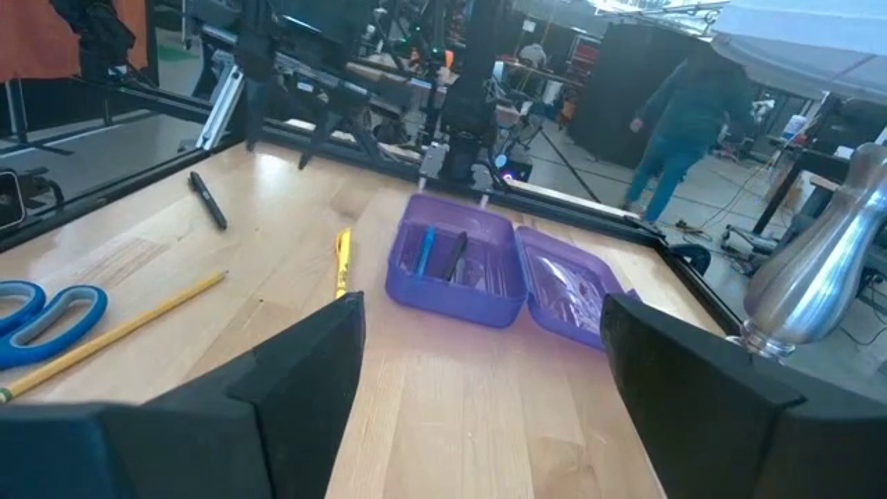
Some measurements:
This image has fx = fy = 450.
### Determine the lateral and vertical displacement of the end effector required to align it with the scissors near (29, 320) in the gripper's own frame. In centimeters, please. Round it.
left: 27 / down: 9

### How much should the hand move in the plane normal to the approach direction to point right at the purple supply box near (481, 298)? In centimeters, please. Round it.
right: 2 / down: 13

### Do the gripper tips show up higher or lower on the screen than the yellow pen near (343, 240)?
lower

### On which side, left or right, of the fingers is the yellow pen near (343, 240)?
left

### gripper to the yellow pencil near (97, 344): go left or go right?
left

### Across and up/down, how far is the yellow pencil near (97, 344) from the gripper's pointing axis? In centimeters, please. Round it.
left: 23 / down: 10

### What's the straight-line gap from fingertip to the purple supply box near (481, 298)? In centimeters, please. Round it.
30

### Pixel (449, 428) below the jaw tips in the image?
yes

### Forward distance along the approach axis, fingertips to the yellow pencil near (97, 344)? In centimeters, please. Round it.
15

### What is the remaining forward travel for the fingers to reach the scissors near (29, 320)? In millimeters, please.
154

